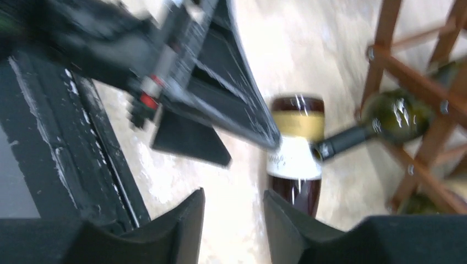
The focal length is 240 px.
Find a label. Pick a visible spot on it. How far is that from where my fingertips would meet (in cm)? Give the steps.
Where the fingertips would meet: pixel (233, 193), depth ≈ 14.6 cm
Label: pixel (292, 164), depth ≈ 29.7 cm
Ahead = object depth − fingertip depth = 29.7 − 14.6 = 15.1 cm
Right of the fingertips ≈ 7.0 cm
Down from the fingertips ≈ 0.1 cm
Distance = √(ahead² + right² + down²) = √(15.1² + 7.0² + 0.1²) = 16.6 cm
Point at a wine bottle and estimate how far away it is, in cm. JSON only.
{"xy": [396, 117], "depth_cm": 27.7}
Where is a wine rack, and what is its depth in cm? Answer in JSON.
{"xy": [446, 101], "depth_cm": 21.8}
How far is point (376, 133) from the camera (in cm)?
29.4
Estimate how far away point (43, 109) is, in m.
0.340
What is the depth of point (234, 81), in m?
0.151
